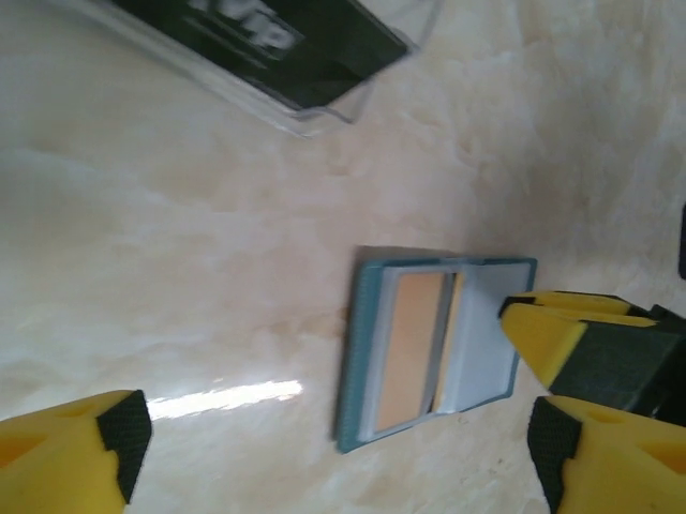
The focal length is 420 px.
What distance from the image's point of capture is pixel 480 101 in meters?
0.235

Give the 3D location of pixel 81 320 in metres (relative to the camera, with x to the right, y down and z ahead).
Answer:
(-0.087, 0.021, 0.144)

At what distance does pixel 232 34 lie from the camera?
5.34 inches

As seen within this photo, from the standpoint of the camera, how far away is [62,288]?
0.455 feet

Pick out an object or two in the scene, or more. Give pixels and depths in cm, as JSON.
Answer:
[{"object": "glossy black card", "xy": [289, 38], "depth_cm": 13.6}]

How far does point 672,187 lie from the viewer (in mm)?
425

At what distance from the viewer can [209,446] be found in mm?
182

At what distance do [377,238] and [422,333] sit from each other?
61 mm

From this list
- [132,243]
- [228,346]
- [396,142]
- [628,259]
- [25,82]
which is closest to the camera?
[25,82]

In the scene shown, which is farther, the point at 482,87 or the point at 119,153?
the point at 482,87

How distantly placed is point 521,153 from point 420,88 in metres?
0.097

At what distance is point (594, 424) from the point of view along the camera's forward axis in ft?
0.244

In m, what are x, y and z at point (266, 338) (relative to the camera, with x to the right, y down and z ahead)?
(-0.031, 0.035, 0.188)

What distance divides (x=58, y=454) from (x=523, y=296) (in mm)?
219

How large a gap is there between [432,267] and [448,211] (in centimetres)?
3.6

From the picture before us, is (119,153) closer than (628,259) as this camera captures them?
Yes

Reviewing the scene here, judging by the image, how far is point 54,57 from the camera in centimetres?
12.5

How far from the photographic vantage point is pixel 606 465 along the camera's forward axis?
0.069 meters
